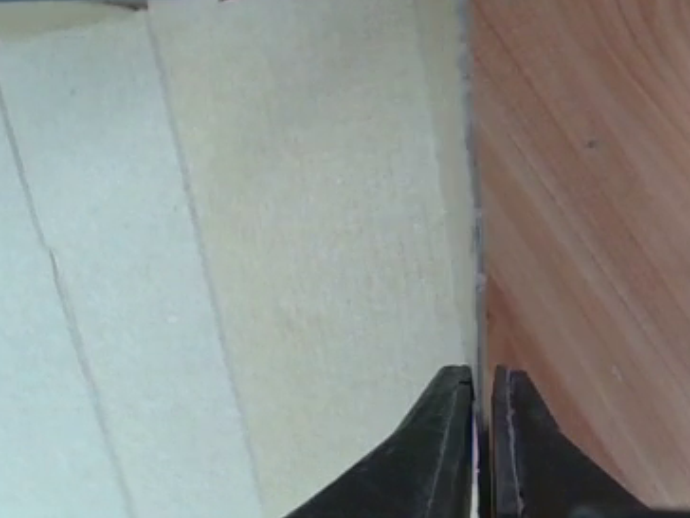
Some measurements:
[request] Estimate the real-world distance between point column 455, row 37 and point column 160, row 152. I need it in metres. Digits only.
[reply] 0.084
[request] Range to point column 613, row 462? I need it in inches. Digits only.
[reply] 7.9
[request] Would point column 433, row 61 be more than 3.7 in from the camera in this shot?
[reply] Yes.
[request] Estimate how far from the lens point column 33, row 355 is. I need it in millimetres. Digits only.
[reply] 258
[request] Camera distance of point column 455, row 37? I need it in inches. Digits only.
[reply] 7.4
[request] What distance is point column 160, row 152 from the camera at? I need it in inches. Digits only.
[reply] 8.7
